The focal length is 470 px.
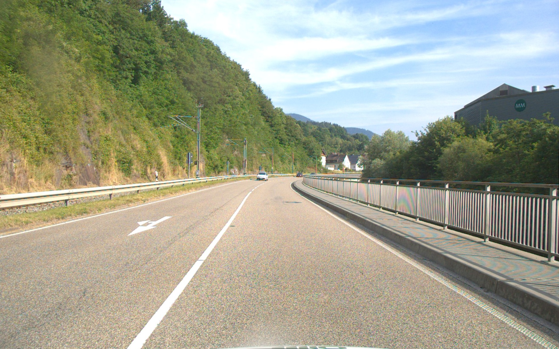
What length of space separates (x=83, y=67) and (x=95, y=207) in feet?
99.9

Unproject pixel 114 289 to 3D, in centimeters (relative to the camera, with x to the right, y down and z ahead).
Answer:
(-217, 144, 602)

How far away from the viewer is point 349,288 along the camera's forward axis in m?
6.30

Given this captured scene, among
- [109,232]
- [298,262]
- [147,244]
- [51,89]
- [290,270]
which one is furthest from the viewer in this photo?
[51,89]

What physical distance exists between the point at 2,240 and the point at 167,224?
4473mm

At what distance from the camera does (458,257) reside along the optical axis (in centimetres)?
780

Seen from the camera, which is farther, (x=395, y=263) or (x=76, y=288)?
(x=395, y=263)

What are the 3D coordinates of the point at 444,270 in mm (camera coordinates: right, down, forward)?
(2585, 1511, 7561)

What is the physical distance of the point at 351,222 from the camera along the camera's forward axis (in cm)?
1528

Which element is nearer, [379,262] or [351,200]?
[379,262]

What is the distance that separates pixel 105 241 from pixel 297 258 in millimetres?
4291

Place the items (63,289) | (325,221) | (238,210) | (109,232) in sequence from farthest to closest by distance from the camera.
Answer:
1. (238,210)
2. (325,221)
3. (109,232)
4. (63,289)

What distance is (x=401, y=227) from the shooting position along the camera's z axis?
12088 mm

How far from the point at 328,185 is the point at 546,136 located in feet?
80.2

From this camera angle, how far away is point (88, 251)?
8.66 m

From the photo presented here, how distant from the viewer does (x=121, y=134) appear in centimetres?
5103

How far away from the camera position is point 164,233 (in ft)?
37.7

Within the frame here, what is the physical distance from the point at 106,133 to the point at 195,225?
36259mm

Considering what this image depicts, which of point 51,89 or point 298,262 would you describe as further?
point 51,89

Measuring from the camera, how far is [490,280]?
6536 millimetres

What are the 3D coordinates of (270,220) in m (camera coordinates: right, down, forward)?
(-0.46, 1.52, 15.47)

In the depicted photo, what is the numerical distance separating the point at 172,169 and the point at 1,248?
63.5 meters

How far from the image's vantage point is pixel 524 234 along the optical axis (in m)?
8.52
